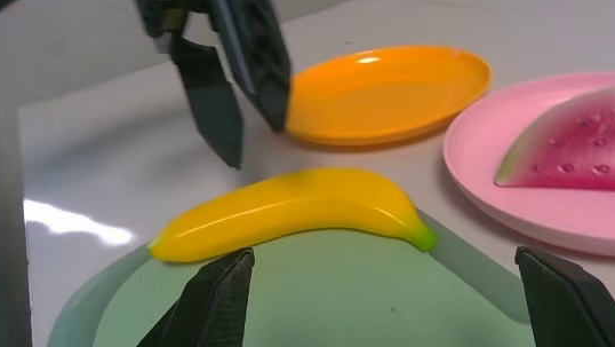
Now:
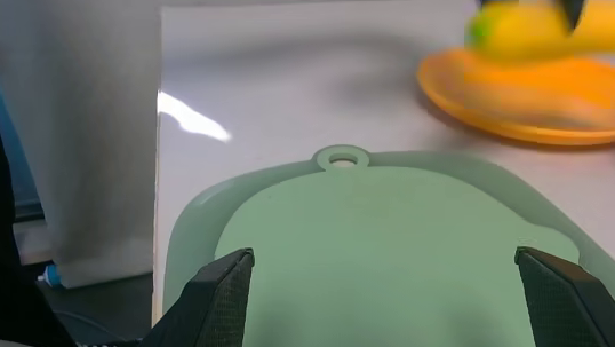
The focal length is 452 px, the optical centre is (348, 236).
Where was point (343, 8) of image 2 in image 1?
hidden
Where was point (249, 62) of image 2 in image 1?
[112, 142]
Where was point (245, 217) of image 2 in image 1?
[121, 303]
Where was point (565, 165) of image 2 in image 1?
[414, 155]
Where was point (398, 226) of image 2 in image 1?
[267, 264]
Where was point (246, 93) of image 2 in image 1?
[111, 176]
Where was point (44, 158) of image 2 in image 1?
out of view
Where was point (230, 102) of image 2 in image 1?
[96, 190]
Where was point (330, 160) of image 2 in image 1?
hidden
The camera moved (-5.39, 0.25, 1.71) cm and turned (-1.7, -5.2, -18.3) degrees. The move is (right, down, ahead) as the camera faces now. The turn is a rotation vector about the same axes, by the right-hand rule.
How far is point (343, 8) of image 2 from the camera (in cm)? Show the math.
In image 1: hidden, so can't triangulate
Depth by eye ≈ 62.1 cm
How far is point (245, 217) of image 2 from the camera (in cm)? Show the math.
In image 1: (121, 303)
Lens distortion: small
Without the rotation = (121, 303) rotated by (1.7, 5.2, 18.3) degrees = (163, 222)
Disparity in x = 163 − 245 = -82 px
Pixels from centre = 163 − 348 = -185 px
Depth = (focal length × move right − pixels from centre × move ahead) / disparity = (452 × (-5.39) − (-185) × 1.71) / (-82) = (-2436.28 − (-316.35)) / (-82) = -2119.93 / (-82) = 25.9 cm
